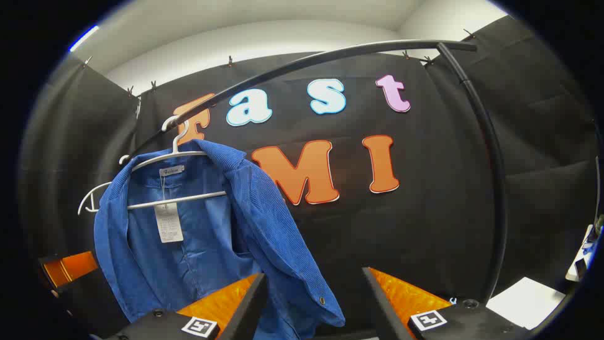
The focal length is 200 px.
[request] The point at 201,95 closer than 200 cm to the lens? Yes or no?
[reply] Yes
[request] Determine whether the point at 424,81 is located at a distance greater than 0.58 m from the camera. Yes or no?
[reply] Yes
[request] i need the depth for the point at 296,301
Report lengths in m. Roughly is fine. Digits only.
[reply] 0.39
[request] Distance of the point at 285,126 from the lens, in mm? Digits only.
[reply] 970
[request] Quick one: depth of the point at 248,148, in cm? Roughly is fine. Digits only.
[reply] 92
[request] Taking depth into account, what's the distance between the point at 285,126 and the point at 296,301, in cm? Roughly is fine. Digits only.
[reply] 84
